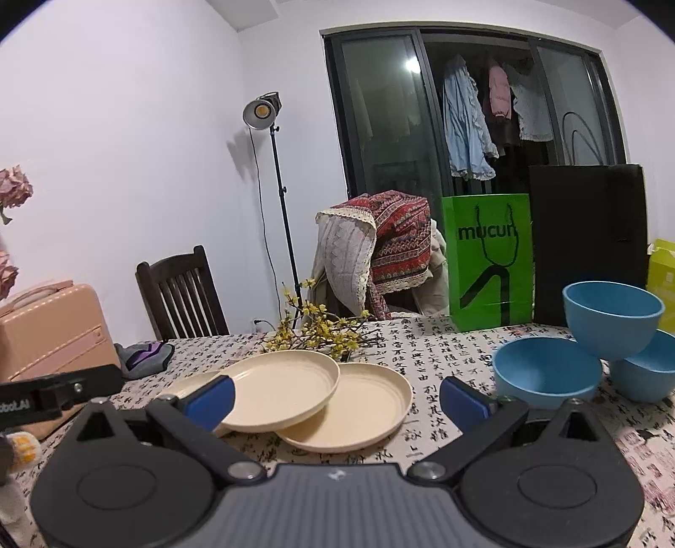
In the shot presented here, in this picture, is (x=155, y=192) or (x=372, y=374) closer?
(x=372, y=374)

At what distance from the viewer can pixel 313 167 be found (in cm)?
185.8

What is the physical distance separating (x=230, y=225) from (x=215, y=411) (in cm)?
167.1

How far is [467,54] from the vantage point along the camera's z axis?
1888 mm

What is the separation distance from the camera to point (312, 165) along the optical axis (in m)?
1.855

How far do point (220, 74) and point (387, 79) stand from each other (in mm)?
1117

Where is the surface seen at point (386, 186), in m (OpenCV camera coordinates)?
(0.324, -0.805, 2.015)

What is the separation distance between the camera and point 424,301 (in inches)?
50.18

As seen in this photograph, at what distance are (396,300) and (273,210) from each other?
1.046 metres

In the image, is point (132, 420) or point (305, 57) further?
point (305, 57)

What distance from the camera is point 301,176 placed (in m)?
1.872

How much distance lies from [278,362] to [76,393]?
1.254ft

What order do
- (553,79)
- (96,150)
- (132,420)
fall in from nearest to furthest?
(132,420) → (96,150) → (553,79)

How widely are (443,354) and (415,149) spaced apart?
180.6 cm

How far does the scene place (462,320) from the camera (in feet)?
2.017

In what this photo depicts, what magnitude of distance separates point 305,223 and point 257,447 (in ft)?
5.633

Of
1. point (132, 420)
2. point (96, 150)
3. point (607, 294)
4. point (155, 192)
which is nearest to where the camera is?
point (132, 420)

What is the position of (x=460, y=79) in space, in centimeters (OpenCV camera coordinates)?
(105.5, -195.3, 204.5)

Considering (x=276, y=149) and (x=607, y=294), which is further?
(x=276, y=149)

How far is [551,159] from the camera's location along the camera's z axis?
7.606ft

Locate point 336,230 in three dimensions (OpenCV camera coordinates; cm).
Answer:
(-0.8, -28.2, 117.5)

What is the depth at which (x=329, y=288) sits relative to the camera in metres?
1.347

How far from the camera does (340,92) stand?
5.856 feet
